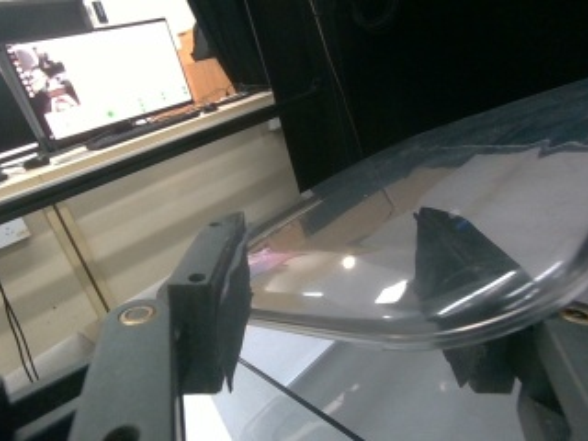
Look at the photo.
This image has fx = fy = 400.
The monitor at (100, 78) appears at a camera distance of 149 centimeters.
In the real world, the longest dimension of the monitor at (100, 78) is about 60 centimeters.
